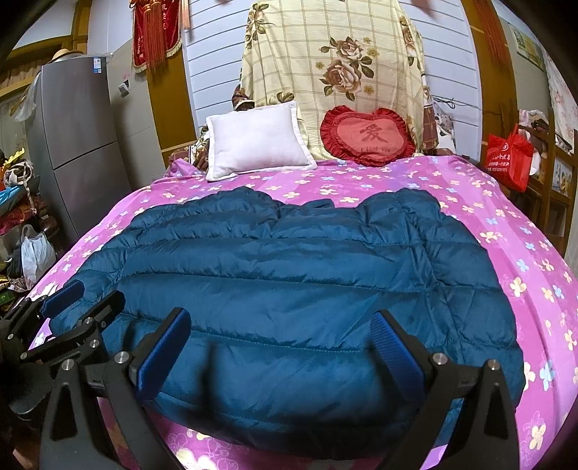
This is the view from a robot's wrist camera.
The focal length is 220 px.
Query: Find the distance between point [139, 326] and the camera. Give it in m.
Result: 0.152 metres
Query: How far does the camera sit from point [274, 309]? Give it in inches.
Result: 5.9 inches
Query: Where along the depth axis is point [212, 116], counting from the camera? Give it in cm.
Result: 87.9 centimetres
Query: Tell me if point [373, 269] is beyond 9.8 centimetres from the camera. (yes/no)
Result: Yes
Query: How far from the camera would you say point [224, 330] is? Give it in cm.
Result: 14.4 centimetres
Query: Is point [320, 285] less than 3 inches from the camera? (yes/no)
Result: No
